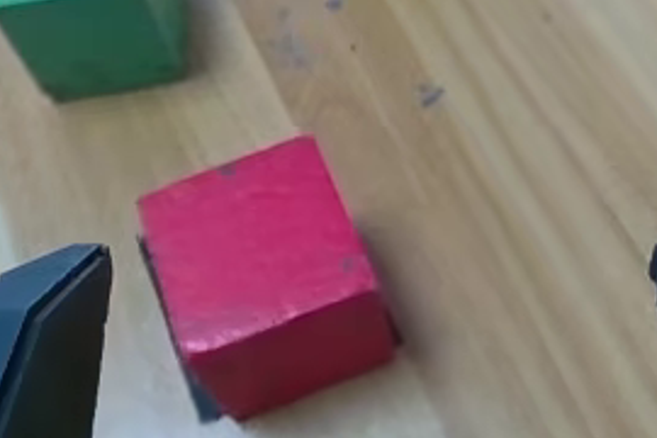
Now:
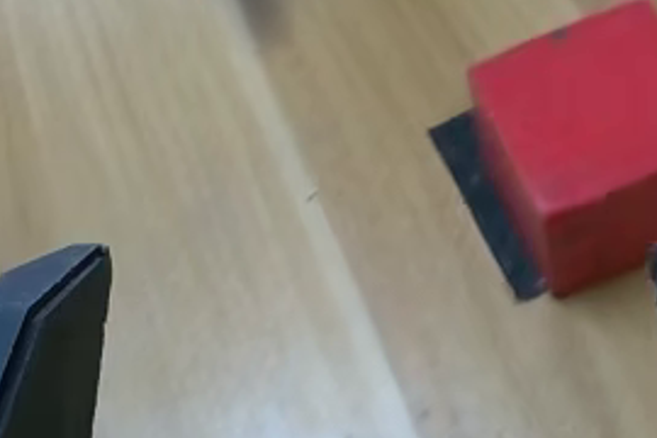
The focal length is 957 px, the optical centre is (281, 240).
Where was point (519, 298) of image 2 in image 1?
[202, 419]
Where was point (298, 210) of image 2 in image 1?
hidden
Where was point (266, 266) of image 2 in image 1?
out of view
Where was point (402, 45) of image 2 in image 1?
[126, 149]
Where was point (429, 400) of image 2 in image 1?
out of view
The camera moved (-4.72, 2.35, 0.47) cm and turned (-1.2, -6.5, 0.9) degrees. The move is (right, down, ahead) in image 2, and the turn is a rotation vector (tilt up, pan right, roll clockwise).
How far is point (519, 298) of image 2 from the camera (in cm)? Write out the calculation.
Match in image 1: (202, 419)
Lens distortion: small
Corrected for the turn = (202, 419) rotated by (1.2, 6.5, -0.9) degrees = (313, 398)
Parallax in x = 313 - 519 = -206 px
Pixels from centre = 313 - 281 = 32 px
Depth = (focal length × move right - pixels from centre × move ahead) / parallax = (957 × (-4.72) - 32 × 0.47) / (-206) = (-4517.04 - 15.04) / (-206) = -4532.08 / (-206) = 22.0 cm
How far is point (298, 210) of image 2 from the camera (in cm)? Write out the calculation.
Match in image 1: hidden, so can't triangulate
Depth ≈ 24.9 cm
